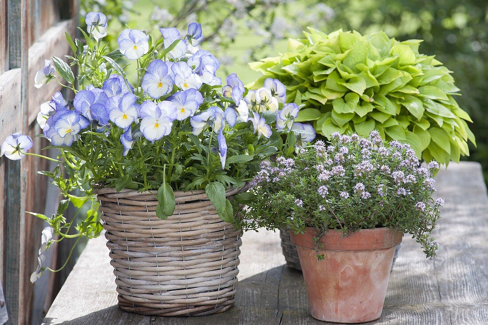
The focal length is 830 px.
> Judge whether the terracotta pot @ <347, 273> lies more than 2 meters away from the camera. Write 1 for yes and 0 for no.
0
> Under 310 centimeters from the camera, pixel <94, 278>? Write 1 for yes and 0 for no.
1
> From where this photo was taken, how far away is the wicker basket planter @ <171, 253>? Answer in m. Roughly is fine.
roughly 1.23 meters
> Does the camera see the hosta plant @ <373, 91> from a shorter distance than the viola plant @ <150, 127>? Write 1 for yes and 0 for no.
0
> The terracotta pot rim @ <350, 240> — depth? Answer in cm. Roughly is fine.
roughly 120 centimeters
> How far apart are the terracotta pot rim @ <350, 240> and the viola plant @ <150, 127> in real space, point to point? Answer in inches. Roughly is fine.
roughly 13 inches
